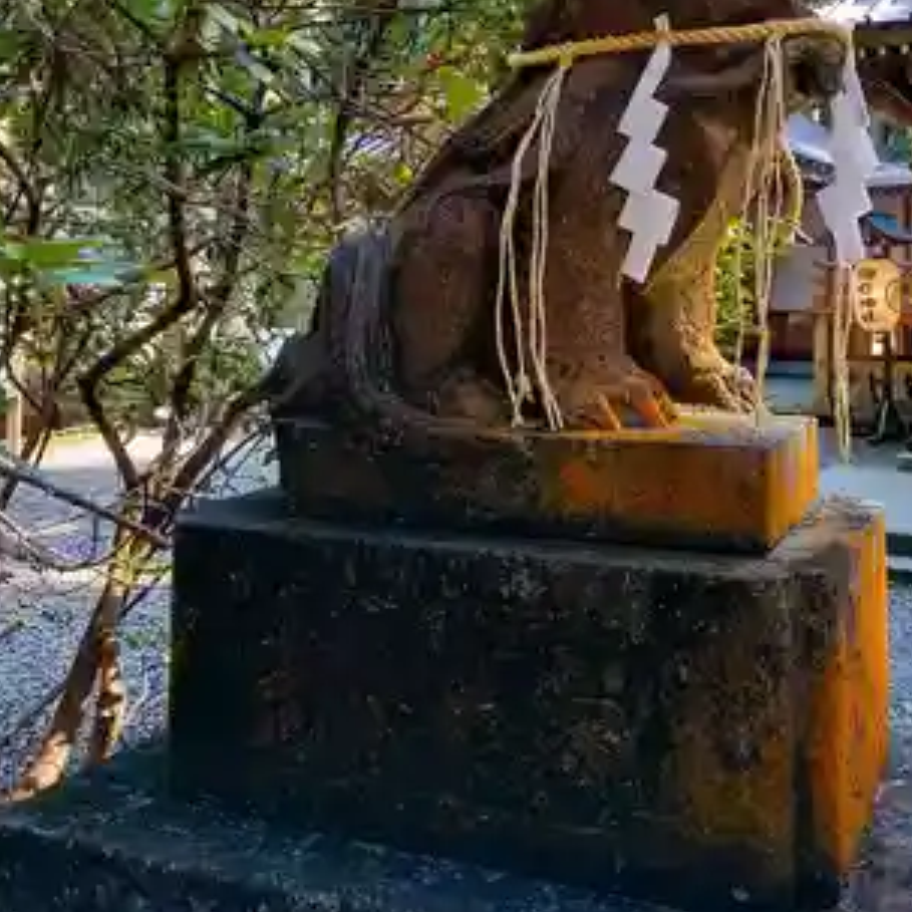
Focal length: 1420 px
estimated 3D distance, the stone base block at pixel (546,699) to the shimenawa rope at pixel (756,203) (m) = 0.8
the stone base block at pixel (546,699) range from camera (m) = 2.0
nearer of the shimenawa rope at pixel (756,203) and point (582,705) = point (582,705)
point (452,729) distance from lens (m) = 2.0
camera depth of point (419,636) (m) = 2.0
